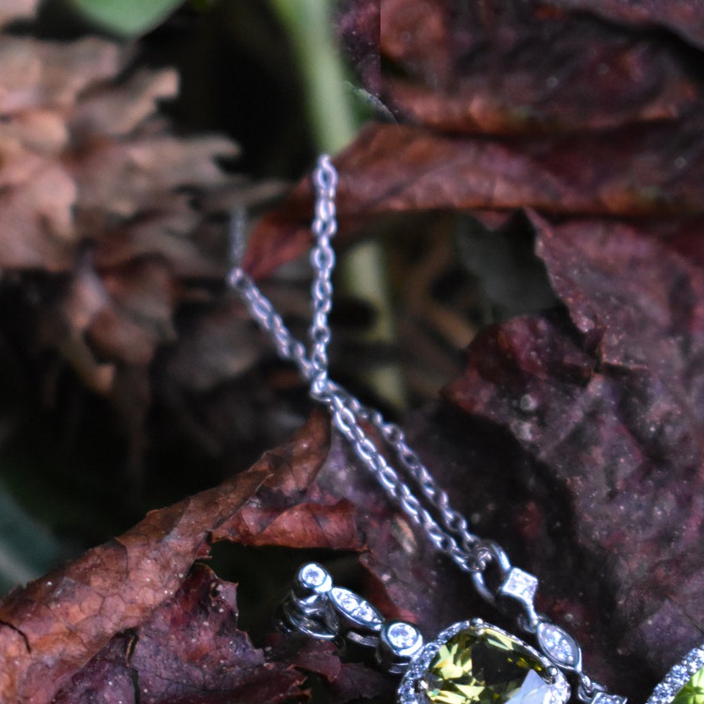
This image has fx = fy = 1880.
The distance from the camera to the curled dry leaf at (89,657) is 128 mm.
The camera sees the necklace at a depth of 139 mm.
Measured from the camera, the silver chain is 150 mm away.
